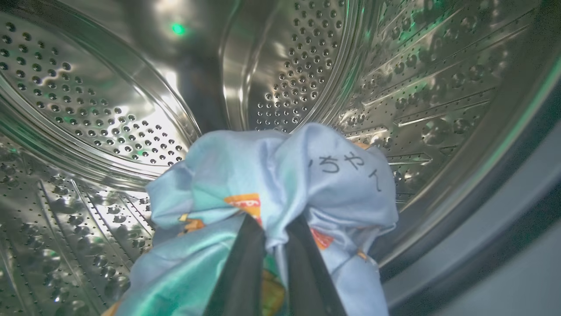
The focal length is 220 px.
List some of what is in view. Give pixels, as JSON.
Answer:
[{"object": "clothes", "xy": [280, 175]}, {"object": "steel dimpled drum", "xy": [87, 97]}]

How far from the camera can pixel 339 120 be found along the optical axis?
32.9 centimetres

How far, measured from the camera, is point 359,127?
0.988 ft
